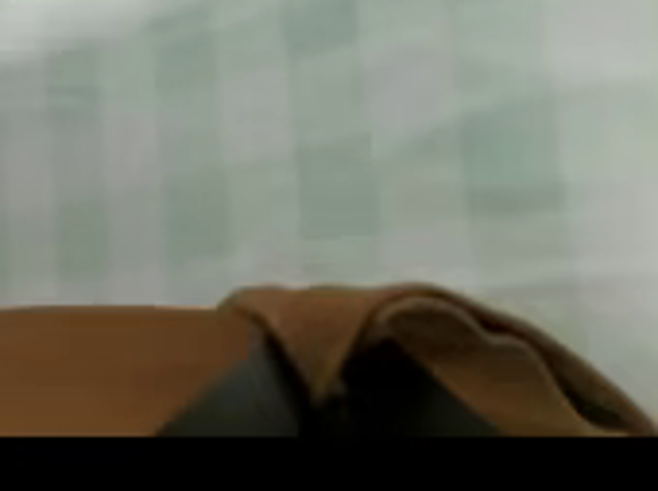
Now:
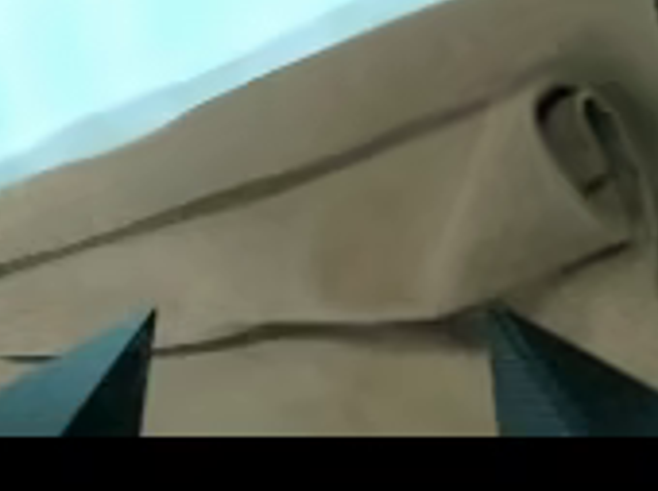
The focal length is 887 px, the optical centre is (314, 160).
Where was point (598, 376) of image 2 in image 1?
on the gripper
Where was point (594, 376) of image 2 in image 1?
on the gripper
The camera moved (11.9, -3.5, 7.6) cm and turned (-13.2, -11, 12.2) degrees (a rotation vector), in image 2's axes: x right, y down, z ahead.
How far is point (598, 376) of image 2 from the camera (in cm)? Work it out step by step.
Same point in image 1: it moves with the camera, so can't triangulate
Estimated depth ≈ 15.5 cm
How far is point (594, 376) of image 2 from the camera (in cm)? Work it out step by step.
Same point in image 1: it moves with the camera, so can't triangulate
Estimated depth ≈ 15.5 cm
